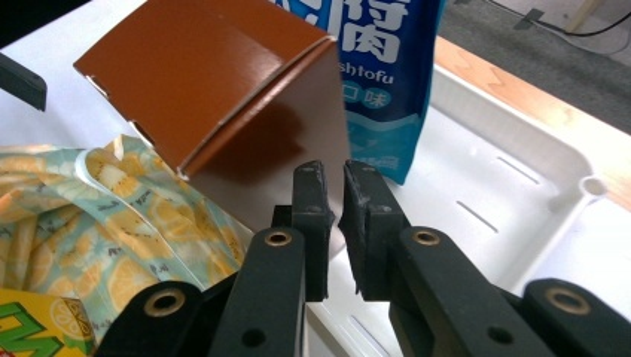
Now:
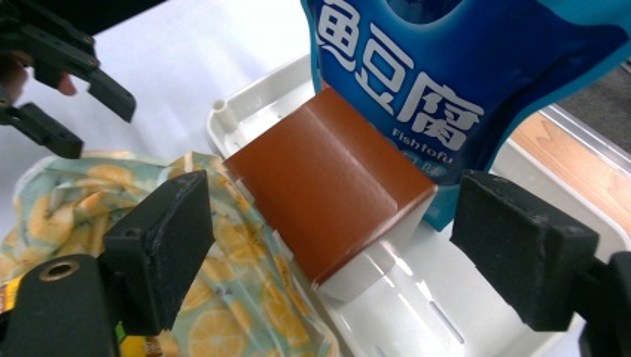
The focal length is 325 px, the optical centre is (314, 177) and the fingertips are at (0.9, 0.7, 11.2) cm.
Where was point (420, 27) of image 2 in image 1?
out of view
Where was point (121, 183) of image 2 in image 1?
[36, 176]
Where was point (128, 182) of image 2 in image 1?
[41, 169]
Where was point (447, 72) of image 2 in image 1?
out of view
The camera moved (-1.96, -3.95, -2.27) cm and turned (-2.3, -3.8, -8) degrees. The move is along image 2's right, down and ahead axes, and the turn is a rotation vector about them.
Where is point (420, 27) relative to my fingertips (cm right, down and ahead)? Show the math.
In image 1: out of view, so can't triangulate
Depth by eye ≈ 14.6 cm
Right of the camera = (x − centre x) × depth / focal length = (420 − 314) × 14.6 / 325 = 4.8 cm
Down from the camera = (y − centre y) × depth / focal length = (27 − 177) × 14.6 / 325 = -6.7 cm
From the fingertips = (right, down, depth) − fingertips = (4.8, -6.7, 14.6) − (0.9, 0.7, 11.2) = (3.9, -7.4, 3.4) cm
Would the fingertips close on that exact spot? no
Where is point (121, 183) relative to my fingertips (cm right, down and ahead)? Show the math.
In image 1: (36, 176)
Lens distortion: small
With the camera's turn undone = (36, 176) rotated by (2.3, 3.8, 8) degrees = (74, 128)
Shift in y = 128 − 183 = -55 px
Pixels from centre = 128 − 177 = -49 px
Depth = (focal length × move down − pixels from centre × move ahead) / shift = (325 × (-3.95) − (-49) × (-2.27)) / (-55) = (-1283.75 − 111.23) / (-55) = -1394.98 / (-55) = 25.4 cm
Right of the camera ≈ -15.3 cm
Down from the camera ≈ 0.4 cm
From the fingertips = (right, down, depth) − fingertips = (-15.3, 0.4, 25.4) − (0.9, 0.7, 11.2) = (-16.2, -0.3, 14.2) cm
Would the fingertips close on that exact spot? no
